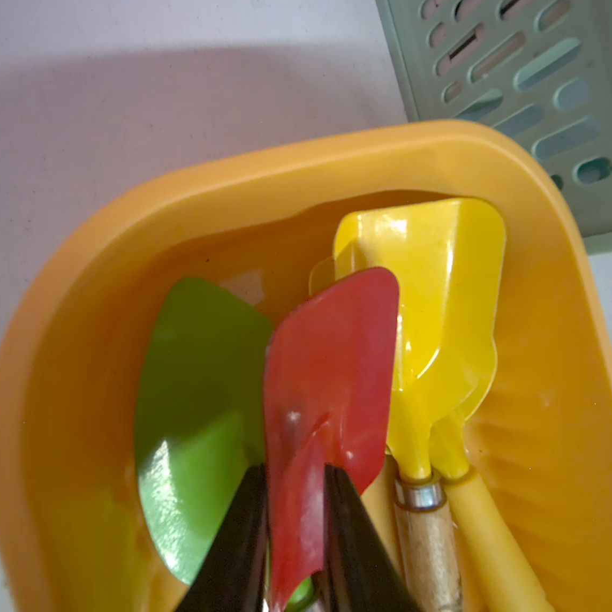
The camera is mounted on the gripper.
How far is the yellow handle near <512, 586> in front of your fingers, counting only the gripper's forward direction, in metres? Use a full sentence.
Measured along the approach axis, the fingertips are short of the yellow handle near <512, 586> by 0.013 m.

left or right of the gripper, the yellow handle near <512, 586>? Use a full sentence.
Measured against the claw, the yellow handle near <512, 586> lies right.

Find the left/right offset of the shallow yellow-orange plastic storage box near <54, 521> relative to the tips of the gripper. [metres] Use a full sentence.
To be in line with the shallow yellow-orange plastic storage box near <54, 521>, the fingertips should slide 0.045 m left.

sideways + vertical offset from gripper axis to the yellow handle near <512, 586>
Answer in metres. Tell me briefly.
Move the gripper 0.085 m right and 0.073 m down.

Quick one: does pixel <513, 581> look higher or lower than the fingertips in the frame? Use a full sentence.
In the frame, pixel <513, 581> appears lower than the fingertips.

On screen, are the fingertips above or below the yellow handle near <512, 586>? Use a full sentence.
The fingertips appear above the yellow handle near <512, 586> in the image.

